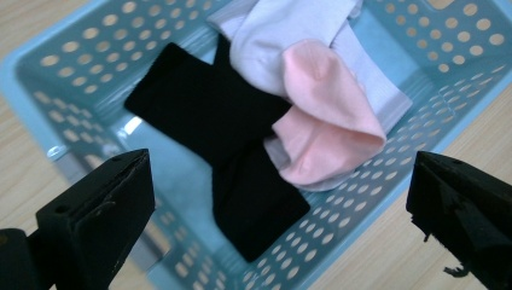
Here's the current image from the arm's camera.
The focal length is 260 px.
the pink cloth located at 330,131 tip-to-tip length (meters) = 0.107
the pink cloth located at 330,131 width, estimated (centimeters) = 7.0
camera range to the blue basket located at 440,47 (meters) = 0.235
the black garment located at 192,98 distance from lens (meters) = 0.229
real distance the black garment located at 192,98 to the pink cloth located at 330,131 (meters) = 0.120
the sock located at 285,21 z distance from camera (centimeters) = 22.3
